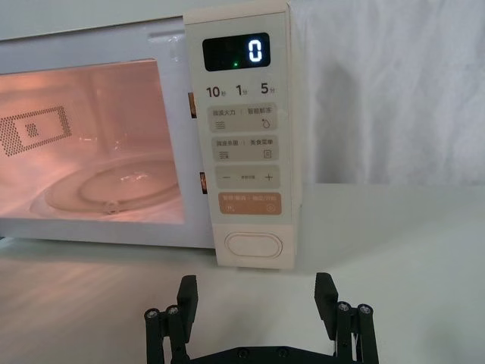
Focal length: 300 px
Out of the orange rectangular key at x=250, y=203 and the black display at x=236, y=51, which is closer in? The black display is closer to the camera.
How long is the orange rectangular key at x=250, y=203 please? I make the orange rectangular key at x=250, y=203 about 2.3 in.
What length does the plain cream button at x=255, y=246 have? About 2.3 in.
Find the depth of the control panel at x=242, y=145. Roughly 10.1 in from the viewpoint.
